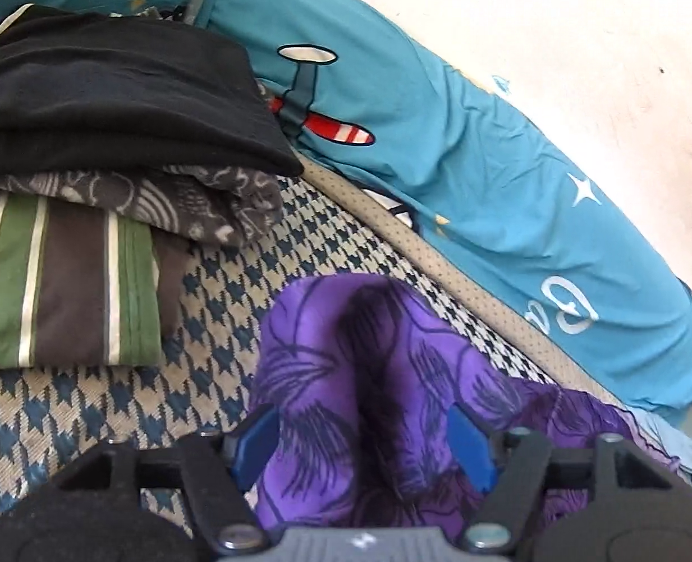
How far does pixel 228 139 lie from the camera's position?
0.240m

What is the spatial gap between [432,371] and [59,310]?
18.8 centimetres

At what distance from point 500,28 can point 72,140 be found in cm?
45.7

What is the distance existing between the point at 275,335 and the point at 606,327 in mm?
396

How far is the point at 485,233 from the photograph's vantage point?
1.341ft

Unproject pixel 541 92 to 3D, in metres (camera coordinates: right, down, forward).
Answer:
(0.229, -0.230, 0.423)

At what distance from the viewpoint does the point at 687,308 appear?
378 millimetres

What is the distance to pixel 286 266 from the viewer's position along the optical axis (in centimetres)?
31.6

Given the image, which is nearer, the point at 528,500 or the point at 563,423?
the point at 528,500

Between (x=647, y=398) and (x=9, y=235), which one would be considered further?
(x=647, y=398)

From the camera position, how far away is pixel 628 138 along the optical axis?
0.399 m

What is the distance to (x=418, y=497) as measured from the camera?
201 mm

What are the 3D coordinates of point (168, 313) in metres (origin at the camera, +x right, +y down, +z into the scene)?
(-0.102, 0.017, 0.223)

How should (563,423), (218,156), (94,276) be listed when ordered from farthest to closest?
(563,423) → (218,156) → (94,276)

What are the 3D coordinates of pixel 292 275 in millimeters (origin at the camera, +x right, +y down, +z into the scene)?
(-40, -4, 312)

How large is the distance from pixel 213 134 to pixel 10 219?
134mm

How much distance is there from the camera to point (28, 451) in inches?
5.47

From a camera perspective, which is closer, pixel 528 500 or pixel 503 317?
pixel 528 500

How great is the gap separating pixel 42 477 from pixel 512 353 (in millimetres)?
403

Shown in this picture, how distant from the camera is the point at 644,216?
1.397 ft

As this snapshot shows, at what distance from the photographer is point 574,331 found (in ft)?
1.368

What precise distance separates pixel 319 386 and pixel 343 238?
0.217 m

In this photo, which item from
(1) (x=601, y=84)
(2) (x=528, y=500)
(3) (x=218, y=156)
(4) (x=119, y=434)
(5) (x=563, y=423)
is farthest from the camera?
(1) (x=601, y=84)
